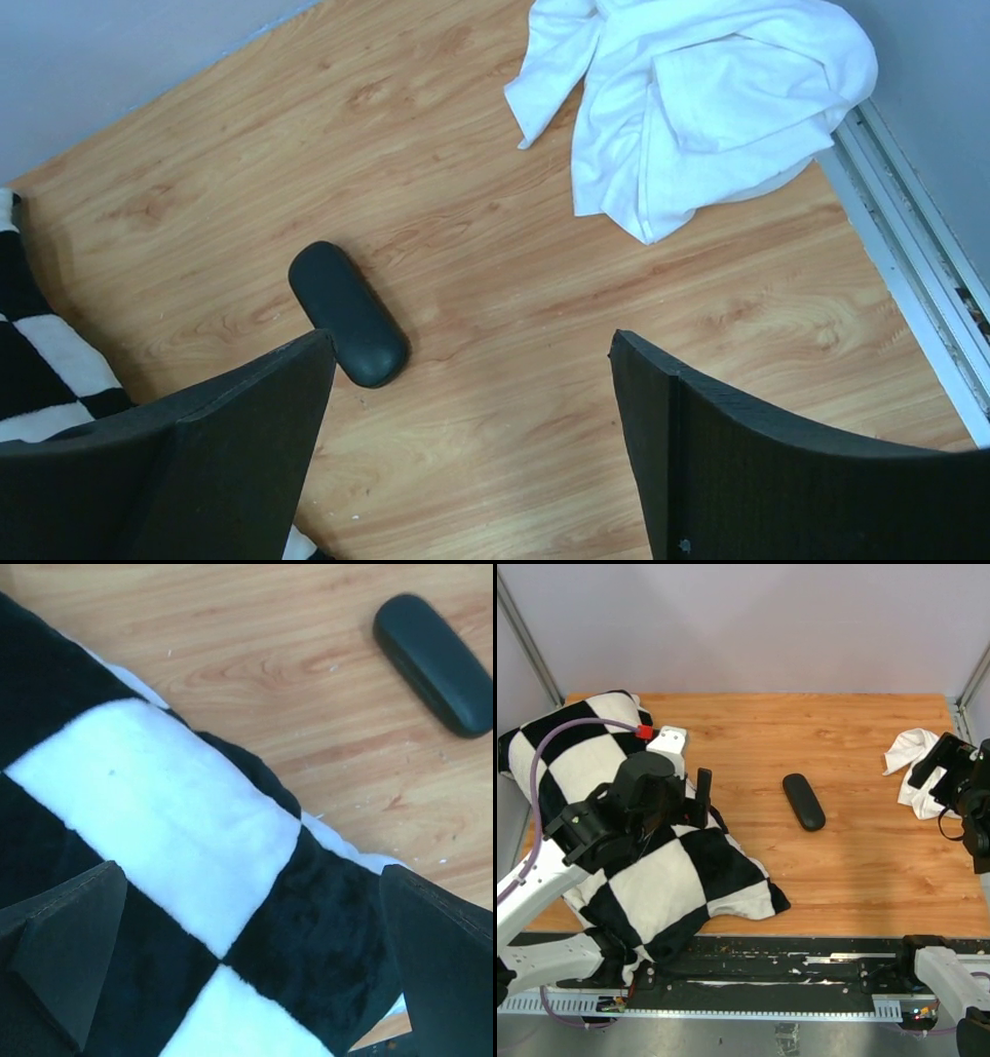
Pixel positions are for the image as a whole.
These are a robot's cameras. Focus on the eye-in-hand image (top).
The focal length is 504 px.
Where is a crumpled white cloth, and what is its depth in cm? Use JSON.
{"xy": [689, 99], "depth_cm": 37.6}
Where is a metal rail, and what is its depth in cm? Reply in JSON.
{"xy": [922, 280], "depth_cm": 36.7}
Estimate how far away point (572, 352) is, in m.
0.431
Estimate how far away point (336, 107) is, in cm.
55.8
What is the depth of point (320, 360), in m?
0.138
